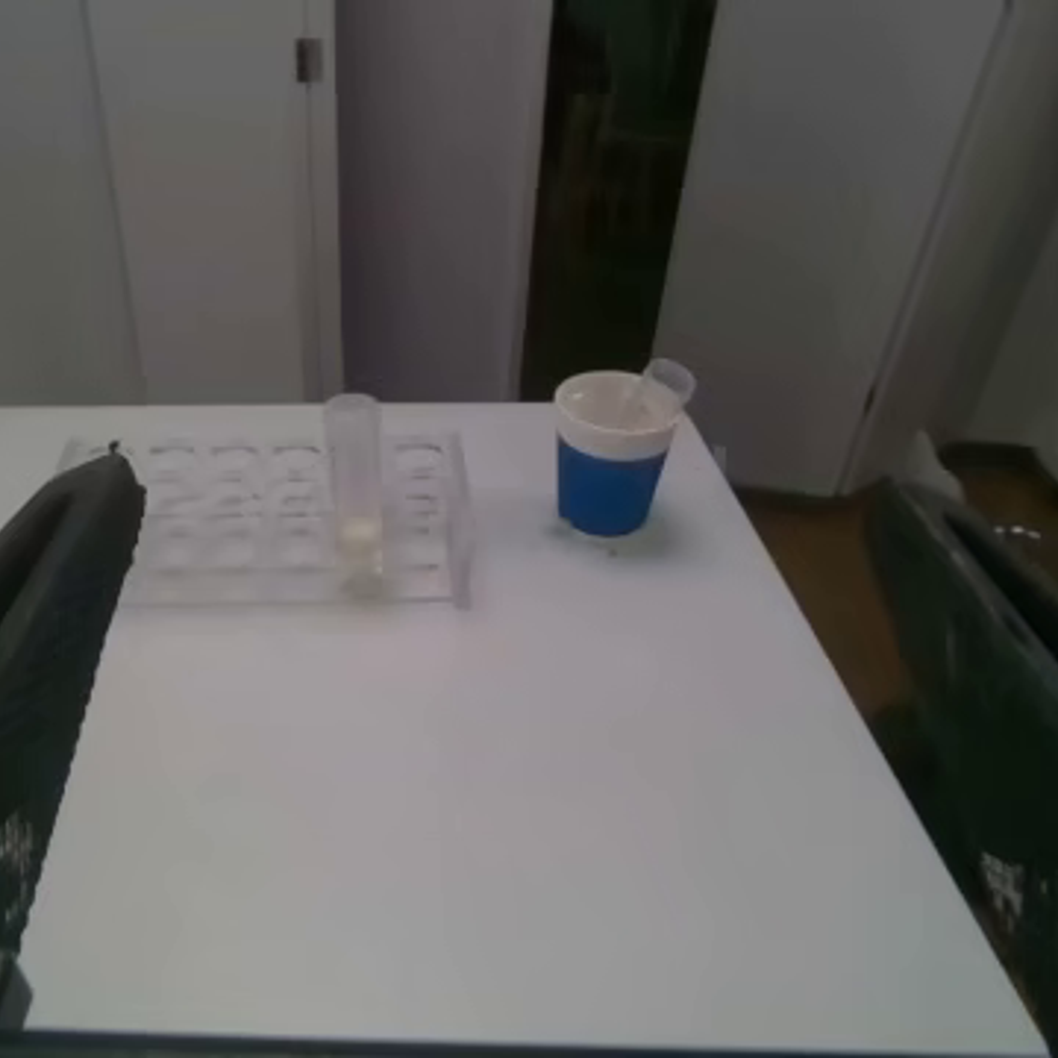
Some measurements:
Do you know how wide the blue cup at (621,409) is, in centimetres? 6.4
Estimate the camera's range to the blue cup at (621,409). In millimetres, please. 589
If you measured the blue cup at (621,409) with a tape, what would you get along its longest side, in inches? 3.9
